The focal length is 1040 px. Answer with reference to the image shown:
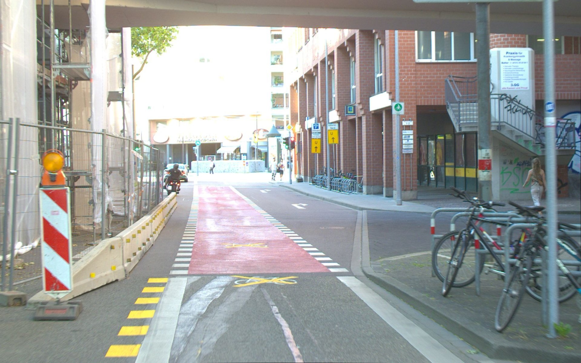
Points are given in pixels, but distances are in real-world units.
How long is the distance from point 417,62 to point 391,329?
100.0 ft

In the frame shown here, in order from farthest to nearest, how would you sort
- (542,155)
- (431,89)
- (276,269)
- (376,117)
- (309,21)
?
1. (376,117)
2. (431,89)
3. (542,155)
4. (309,21)
5. (276,269)

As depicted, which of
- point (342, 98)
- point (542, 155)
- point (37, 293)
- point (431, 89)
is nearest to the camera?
point (37, 293)

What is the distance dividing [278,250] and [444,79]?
72.7 feet

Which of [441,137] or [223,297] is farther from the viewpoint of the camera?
[441,137]

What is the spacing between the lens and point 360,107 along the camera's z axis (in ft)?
168

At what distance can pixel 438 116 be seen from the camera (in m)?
47.7

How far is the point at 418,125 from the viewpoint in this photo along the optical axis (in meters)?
39.4

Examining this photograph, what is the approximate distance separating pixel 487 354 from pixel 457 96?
3192 centimetres

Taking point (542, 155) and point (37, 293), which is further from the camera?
point (542, 155)

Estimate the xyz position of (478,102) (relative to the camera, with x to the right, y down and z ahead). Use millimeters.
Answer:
(7246, -2860, 39635)

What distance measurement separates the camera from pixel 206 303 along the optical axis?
11.6m

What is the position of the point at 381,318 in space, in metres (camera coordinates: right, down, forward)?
(0.95, 1.42, 10.58)

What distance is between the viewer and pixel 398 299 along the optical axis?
1201 centimetres

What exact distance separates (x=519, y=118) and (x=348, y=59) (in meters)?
19.5

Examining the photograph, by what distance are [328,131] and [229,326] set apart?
55005 millimetres

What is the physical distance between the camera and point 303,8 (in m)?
24.0

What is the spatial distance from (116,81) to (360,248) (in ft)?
21.8

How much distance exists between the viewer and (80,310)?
1020cm

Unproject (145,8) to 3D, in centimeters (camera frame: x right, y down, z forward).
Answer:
(-322, -377, 2327)

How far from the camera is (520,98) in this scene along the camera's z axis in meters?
35.9

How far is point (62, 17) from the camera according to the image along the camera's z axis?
22.3m

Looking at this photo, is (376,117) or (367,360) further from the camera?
(376,117)
